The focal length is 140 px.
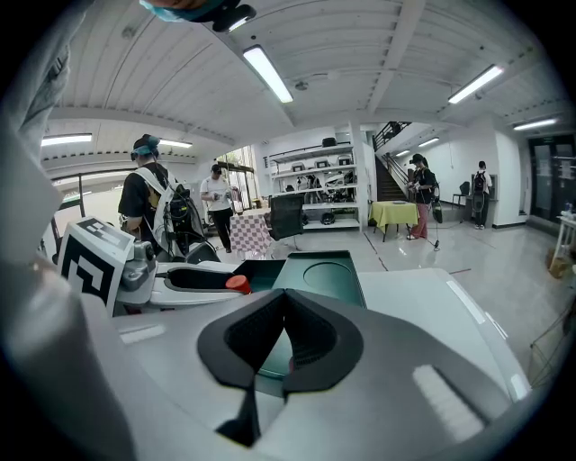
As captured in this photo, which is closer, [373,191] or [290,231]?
[290,231]

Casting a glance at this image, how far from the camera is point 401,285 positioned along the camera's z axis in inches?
9.38

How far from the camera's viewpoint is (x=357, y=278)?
0.620ft

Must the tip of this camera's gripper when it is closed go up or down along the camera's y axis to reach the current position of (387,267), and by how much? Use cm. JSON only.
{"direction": "down", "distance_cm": 48.4}

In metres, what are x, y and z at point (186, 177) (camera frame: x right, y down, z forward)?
(-3.450, -1.654, 3.917)

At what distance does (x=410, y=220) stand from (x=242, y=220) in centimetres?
274.6

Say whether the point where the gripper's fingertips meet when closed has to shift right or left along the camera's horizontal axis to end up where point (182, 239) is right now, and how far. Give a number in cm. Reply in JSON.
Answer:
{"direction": "left", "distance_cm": 65.4}

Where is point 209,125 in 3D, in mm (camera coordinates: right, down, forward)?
(-1825, -2357, 2503)

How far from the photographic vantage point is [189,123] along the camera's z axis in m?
2.18

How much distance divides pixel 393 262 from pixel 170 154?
6063 mm

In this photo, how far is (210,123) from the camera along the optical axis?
8.002ft

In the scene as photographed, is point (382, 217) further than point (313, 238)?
No

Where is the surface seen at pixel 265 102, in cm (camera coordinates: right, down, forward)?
(-43.0, -243.2, 210.5)

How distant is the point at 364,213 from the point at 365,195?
16.53 inches

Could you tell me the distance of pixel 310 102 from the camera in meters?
2.23

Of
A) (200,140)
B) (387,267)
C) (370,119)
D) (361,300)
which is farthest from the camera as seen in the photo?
(200,140)

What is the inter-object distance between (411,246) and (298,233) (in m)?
1.93

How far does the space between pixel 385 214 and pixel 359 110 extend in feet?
8.65

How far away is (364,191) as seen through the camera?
9.192ft

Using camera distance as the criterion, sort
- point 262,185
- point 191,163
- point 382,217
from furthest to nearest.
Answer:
point 262,185 > point 191,163 > point 382,217

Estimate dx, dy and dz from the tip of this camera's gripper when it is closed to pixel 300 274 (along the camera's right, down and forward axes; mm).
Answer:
(31, 34, 128)

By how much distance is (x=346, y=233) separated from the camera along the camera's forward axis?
9.062ft

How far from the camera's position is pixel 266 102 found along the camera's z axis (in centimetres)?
210.9

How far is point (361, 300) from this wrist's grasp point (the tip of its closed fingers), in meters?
0.12

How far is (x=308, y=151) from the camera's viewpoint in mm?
2670

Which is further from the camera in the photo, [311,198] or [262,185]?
[262,185]

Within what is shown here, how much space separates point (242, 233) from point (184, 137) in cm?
304.4
